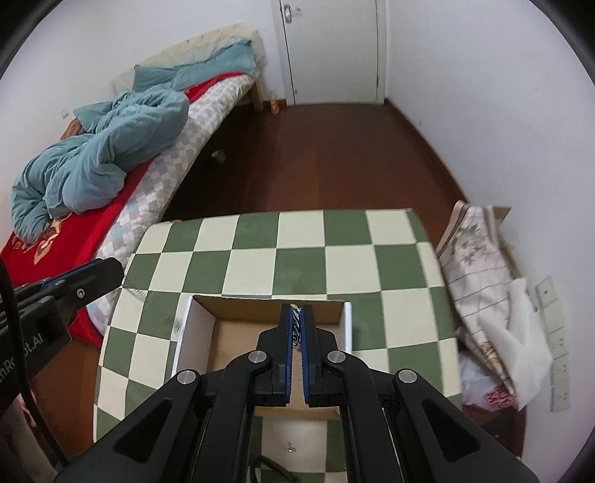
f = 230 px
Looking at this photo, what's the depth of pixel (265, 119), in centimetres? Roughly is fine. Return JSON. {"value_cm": 173}
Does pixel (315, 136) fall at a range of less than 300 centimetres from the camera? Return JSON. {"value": true}
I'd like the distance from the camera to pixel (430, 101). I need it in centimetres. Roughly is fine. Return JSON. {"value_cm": 101}
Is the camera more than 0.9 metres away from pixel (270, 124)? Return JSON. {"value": true}
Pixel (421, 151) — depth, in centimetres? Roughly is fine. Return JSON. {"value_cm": 129}
